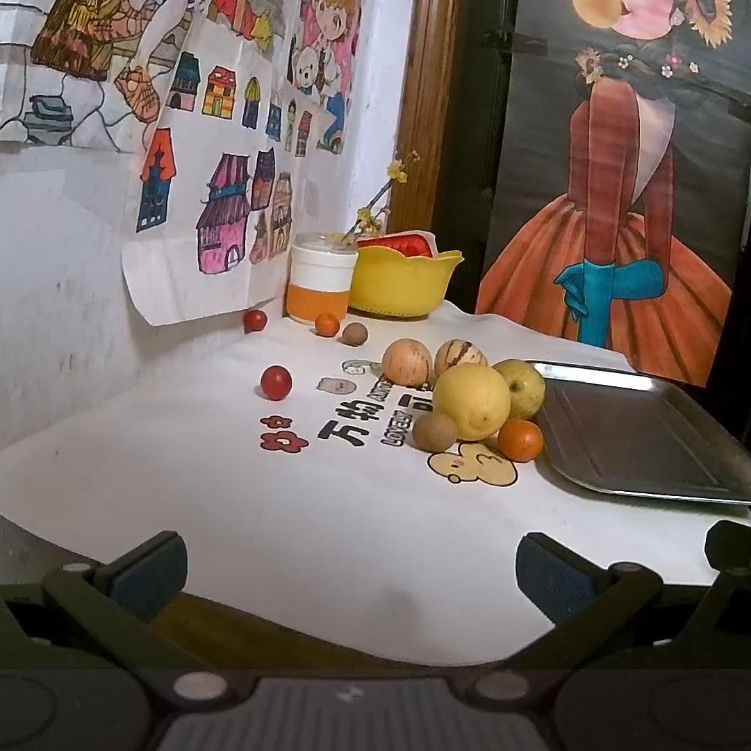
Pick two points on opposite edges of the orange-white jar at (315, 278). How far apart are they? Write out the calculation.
Actual size: about 7.7 cm
Opposite edges: (289, 275), (351, 282)
Apparent size = sqrt((351 - 289)^2 + (282 - 275)^2) = 62 px
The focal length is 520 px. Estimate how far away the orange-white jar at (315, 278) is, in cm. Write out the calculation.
Depth = focal length * actual size / apparent size = 520 * 7.7 / 62 = 64.6 cm
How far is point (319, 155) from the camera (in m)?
0.65
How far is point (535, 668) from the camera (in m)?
0.06
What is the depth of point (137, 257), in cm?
34.6
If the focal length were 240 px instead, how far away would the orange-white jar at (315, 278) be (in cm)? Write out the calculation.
Depth = focal length * actual size / apparent size = 240 * 7.7 / 62 = 29.8 cm
